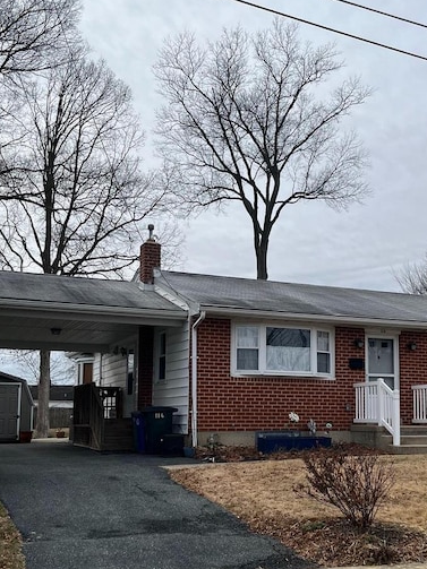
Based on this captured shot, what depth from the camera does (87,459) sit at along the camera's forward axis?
1368 cm

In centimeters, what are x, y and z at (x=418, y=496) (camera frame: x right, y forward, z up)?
(276, 924, -286)

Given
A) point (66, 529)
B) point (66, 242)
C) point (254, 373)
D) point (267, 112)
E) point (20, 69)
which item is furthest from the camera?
point (267, 112)

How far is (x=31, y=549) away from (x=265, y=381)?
347 inches

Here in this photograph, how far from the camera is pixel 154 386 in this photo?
1703 centimetres

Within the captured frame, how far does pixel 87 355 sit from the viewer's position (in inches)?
1097

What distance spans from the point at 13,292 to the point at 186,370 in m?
3.77

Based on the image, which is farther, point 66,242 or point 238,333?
point 66,242

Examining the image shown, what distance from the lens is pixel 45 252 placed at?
28.3 m

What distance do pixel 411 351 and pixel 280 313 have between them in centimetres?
405

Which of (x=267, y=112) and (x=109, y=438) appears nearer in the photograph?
(x=109, y=438)

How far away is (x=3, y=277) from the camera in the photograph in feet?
53.7

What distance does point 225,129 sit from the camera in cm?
3595

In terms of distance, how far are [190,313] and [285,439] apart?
3280mm

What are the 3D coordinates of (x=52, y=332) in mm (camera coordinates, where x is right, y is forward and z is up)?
(-3805, 17274, -1155)

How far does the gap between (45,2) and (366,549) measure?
21.9 metres

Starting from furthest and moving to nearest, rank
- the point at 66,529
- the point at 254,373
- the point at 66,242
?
the point at 66,242
the point at 254,373
the point at 66,529

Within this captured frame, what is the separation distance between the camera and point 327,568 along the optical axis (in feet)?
20.8

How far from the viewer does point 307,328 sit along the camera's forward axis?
1573cm

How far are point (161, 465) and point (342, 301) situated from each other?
25.5ft

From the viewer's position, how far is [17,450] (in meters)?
17.1

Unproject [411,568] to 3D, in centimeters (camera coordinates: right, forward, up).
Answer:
(182, 625, -262)

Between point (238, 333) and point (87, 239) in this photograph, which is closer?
point (238, 333)
